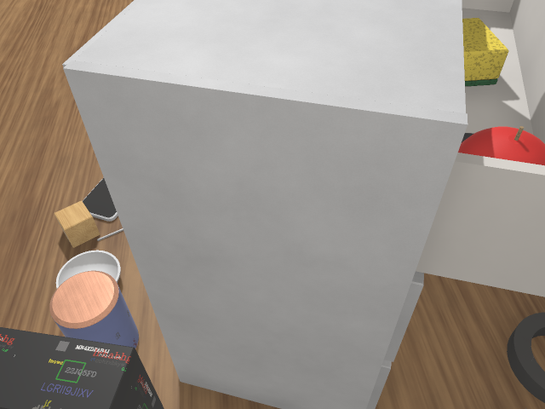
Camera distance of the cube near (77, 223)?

26.6 inches

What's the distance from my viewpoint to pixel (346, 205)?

10.8 inches

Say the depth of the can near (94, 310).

19.6 inches

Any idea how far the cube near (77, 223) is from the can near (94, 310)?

8.6 inches

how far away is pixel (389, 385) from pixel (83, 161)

24.8 inches

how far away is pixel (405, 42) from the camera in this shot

10.7 inches

